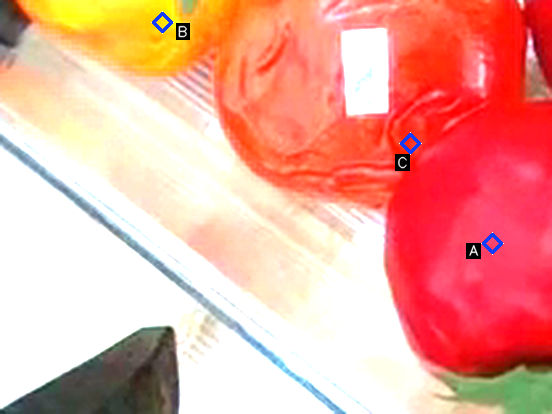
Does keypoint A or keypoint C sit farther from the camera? keypoint C
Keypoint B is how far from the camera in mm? about 233 mm
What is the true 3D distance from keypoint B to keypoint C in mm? about 76 mm
